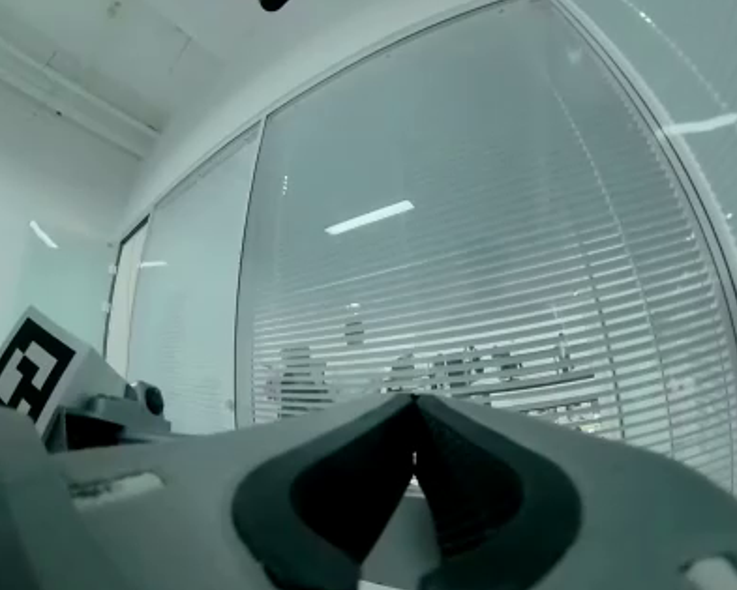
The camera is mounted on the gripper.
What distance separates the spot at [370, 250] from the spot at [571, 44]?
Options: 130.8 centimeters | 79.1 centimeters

79.1 centimeters

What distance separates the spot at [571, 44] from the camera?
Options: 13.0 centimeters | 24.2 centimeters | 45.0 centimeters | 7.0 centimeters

45.0 centimeters

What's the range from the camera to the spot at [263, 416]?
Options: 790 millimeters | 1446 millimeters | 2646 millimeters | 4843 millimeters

790 millimeters

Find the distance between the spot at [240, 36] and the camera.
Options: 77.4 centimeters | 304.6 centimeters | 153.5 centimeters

153.5 centimeters

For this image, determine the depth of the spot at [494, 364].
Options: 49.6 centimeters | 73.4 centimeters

49.6 centimeters

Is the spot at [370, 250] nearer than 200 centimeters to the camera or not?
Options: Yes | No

Yes

